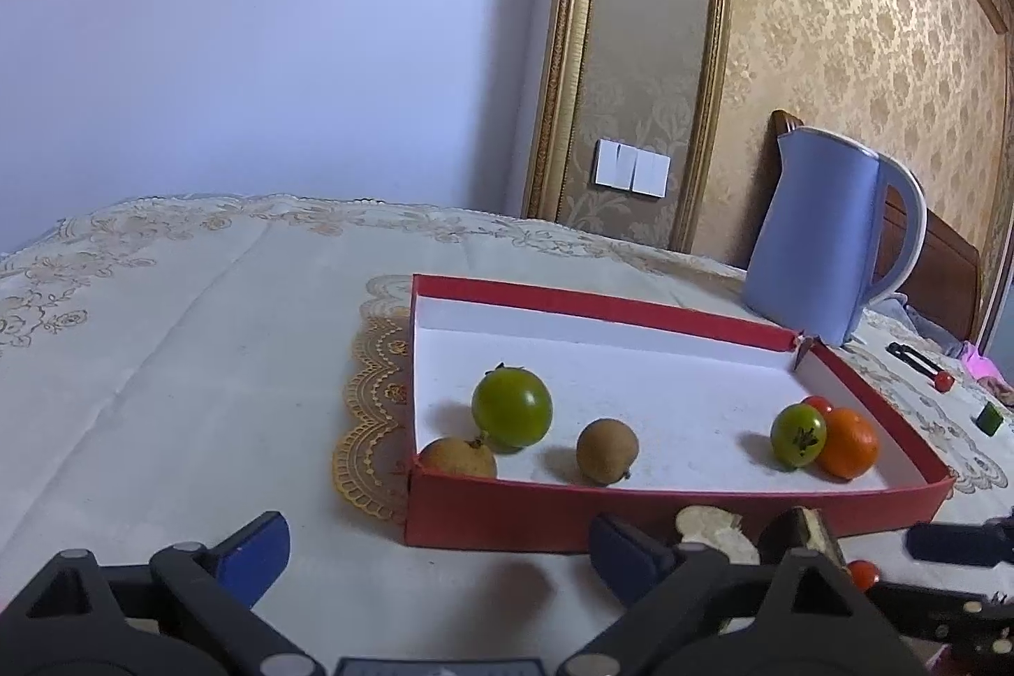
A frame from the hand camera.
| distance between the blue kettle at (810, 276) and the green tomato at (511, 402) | 45.2cm |
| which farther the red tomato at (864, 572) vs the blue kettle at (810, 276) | The blue kettle |
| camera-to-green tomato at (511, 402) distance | 21.2cm |
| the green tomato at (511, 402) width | 3.5cm |
